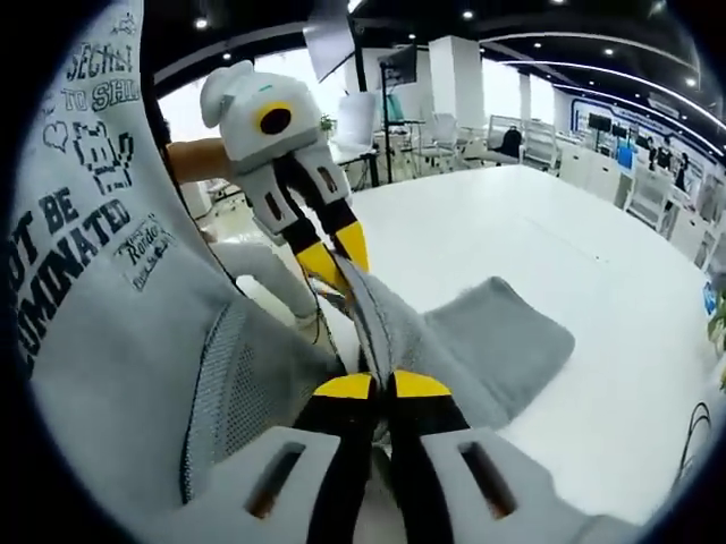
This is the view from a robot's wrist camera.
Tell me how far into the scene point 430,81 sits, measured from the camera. ~398.4 cm
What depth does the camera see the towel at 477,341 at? ~29.5 cm
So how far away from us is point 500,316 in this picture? ~32.2 cm
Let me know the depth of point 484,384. ~24.2 cm
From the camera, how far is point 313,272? ~16.7 cm
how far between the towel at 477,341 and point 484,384 ~6.7 cm
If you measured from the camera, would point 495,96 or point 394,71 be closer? point 394,71
